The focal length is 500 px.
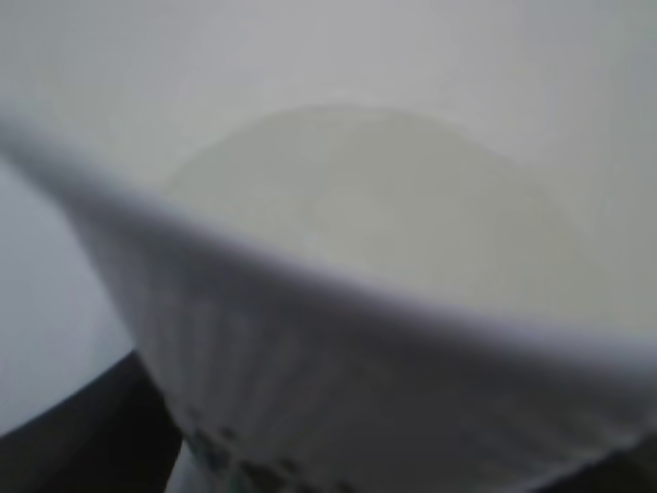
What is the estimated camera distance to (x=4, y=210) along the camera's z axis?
0.18 metres
